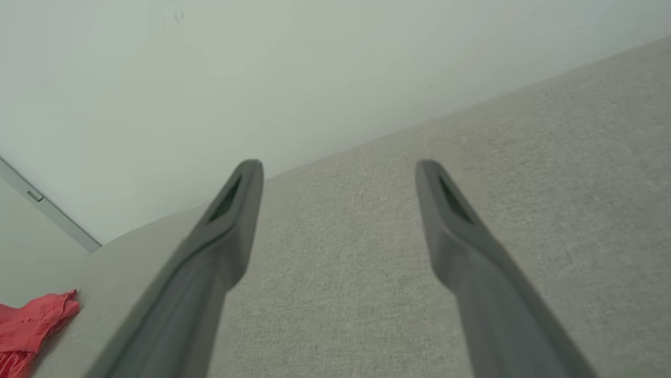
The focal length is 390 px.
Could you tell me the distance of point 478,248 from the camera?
0.078m

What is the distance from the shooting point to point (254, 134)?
0.719m

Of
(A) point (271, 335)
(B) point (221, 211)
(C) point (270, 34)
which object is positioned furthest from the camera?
(C) point (270, 34)

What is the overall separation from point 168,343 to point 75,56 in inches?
32.17

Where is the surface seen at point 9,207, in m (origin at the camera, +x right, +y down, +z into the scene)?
(-0.784, 0.047, 0.903)

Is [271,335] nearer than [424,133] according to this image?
Yes

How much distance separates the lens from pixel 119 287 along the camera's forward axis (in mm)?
507

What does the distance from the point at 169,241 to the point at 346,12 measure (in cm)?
41.5

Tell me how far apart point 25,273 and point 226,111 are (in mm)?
665

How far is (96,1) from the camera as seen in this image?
23.91 inches

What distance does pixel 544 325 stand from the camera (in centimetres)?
6.3

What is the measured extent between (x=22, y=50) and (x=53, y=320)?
21.34 inches

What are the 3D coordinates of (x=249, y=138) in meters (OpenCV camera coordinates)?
(-0.164, -0.097, 0.726)

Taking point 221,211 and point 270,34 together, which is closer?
point 221,211

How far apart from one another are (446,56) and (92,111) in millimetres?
692

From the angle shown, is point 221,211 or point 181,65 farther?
point 181,65

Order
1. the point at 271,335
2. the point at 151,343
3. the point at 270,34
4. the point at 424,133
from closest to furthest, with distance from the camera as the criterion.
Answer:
the point at 151,343 → the point at 271,335 → the point at 424,133 → the point at 270,34

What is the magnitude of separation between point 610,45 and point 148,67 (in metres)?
0.738

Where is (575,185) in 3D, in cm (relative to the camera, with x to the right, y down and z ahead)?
(16.8, -0.2, 26.9)

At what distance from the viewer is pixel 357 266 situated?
316mm

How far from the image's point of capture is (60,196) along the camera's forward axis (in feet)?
3.141

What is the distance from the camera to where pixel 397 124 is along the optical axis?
65.0 cm

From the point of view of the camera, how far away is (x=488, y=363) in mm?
66
